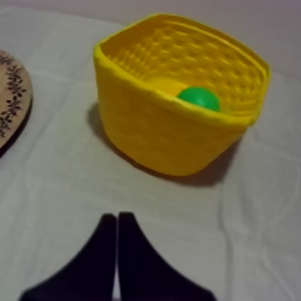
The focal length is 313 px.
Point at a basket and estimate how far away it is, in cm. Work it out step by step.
Location: (160, 131)
Opposite edges: (93, 55), (244, 130)
Span in the image = sqrt((244 - 93)^2 + (130 - 55)^2) = 169 px
Real span: about 16.3 cm
Depth = focal length * real span / span in the image = 313 * 16.3 / 169 = 30.2 cm
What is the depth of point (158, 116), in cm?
28.2
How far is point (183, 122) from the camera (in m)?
0.275
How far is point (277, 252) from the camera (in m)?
0.304
